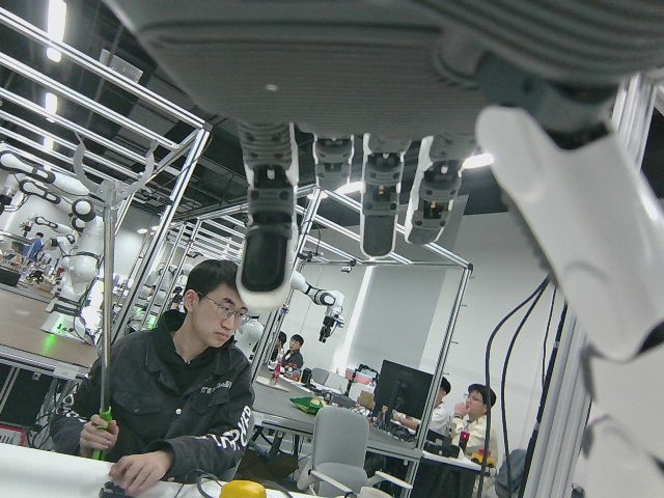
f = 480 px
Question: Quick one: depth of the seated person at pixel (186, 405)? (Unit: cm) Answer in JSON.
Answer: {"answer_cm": 127.2}

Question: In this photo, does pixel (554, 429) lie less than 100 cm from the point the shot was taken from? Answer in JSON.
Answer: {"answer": true}

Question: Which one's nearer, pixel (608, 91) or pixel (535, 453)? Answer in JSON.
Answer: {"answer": "pixel (608, 91)"}

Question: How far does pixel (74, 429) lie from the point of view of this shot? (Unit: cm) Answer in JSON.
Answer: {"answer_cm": 117.1}

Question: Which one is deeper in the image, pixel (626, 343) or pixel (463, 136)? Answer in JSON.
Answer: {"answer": "pixel (463, 136)"}

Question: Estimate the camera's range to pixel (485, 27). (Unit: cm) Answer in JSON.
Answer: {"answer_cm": 6.6}

